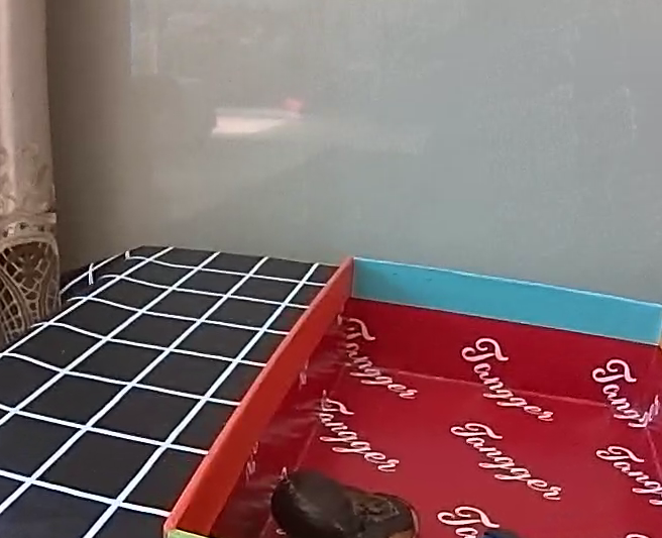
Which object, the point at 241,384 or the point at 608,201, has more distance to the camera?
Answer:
the point at 608,201
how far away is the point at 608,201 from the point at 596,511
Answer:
0.327 metres
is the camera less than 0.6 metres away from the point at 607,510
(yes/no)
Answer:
yes
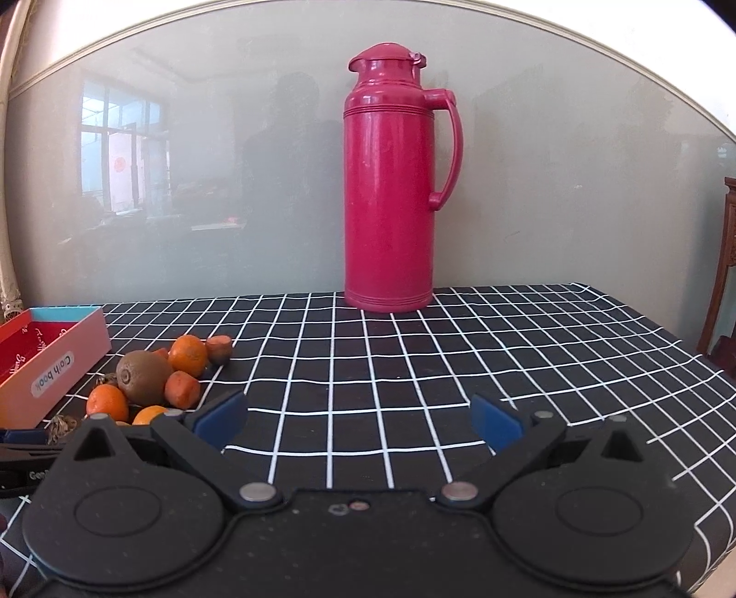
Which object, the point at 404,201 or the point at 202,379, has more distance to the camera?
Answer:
the point at 404,201
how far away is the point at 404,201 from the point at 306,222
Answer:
0.177 metres
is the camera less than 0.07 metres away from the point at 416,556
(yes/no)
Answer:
yes
